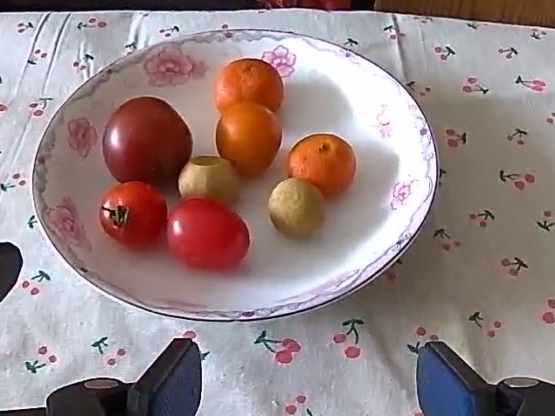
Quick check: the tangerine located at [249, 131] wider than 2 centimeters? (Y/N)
Y.
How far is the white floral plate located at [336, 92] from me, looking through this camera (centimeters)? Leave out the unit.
32.5
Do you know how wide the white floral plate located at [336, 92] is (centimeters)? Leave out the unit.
17.4
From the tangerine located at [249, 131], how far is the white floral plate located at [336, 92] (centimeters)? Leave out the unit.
6.0
